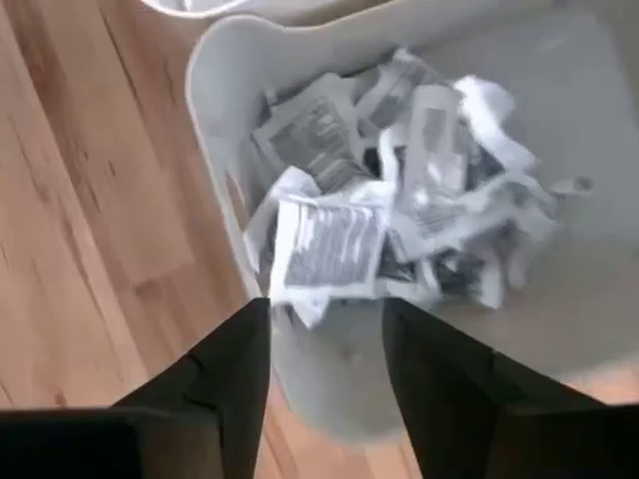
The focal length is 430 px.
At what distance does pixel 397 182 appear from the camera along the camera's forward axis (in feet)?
0.579

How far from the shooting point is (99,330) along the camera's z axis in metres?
0.206

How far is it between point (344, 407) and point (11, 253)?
0.588 feet

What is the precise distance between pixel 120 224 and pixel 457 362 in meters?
0.182

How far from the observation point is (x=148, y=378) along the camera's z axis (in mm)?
208

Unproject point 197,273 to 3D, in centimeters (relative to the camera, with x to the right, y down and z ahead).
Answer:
(-6.0, 1.7, 20.8)

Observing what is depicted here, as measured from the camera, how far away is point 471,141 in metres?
0.171

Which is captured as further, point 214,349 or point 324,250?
point 324,250

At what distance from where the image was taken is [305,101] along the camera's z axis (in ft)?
0.619

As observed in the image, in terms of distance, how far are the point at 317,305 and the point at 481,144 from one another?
0.294 ft

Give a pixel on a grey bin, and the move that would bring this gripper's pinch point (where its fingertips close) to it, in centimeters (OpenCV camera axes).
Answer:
(603, 266), offset (13.0, -0.6, 10.0)

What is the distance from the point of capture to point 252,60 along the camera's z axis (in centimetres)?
15.2

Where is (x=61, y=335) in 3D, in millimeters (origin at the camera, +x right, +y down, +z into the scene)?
(-129, 48, 206)

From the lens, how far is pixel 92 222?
205 millimetres

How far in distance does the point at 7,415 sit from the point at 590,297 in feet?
0.676

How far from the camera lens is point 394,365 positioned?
96 millimetres

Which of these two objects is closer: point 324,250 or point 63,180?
point 324,250

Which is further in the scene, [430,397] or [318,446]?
[318,446]
